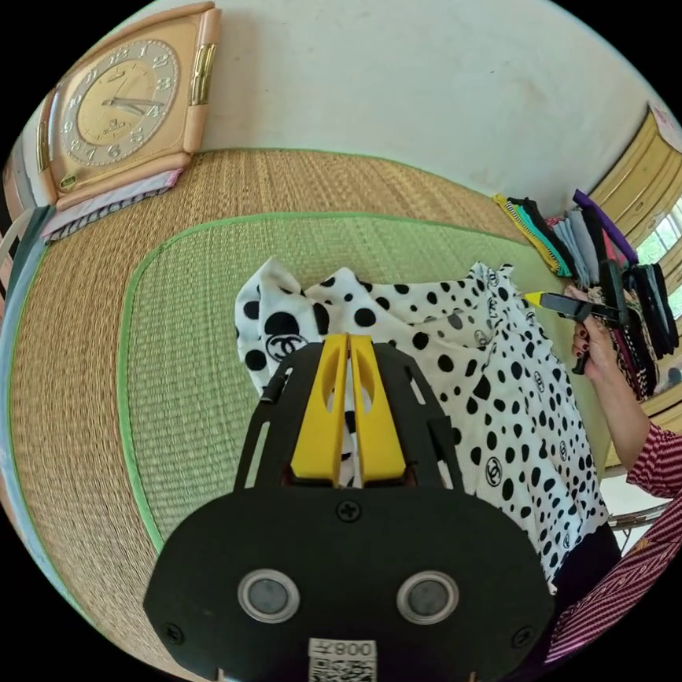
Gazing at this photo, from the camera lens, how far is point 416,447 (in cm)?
6.6

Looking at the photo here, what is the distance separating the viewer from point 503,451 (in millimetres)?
222

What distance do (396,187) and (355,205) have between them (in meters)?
0.167

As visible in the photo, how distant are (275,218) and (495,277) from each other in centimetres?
40.0

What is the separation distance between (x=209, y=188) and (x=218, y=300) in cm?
24.5

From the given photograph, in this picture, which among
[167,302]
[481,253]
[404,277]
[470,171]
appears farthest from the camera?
[470,171]

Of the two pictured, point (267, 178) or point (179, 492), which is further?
point (267, 178)

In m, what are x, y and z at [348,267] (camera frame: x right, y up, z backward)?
(0.009, 0.095, -0.277)

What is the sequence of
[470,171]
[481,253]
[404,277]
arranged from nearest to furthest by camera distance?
1. [404,277]
2. [481,253]
3. [470,171]

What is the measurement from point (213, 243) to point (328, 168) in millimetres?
309

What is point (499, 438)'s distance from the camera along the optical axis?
229 mm

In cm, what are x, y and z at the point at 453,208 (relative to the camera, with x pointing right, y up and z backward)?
(28.6, 34.3, -46.9)

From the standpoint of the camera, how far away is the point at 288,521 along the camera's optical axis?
0.044 meters

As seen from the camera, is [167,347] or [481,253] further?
[481,253]

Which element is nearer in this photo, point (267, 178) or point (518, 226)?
point (267, 178)

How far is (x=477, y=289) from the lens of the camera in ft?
1.077

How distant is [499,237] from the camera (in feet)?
1.634

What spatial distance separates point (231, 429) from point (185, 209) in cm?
32.6

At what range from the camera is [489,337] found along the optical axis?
29.9cm

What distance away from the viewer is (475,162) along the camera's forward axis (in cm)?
52.6

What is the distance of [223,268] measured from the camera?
0.759ft

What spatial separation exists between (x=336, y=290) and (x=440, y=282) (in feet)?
0.601

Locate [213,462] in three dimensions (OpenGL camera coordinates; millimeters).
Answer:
(-109, -101, -154)
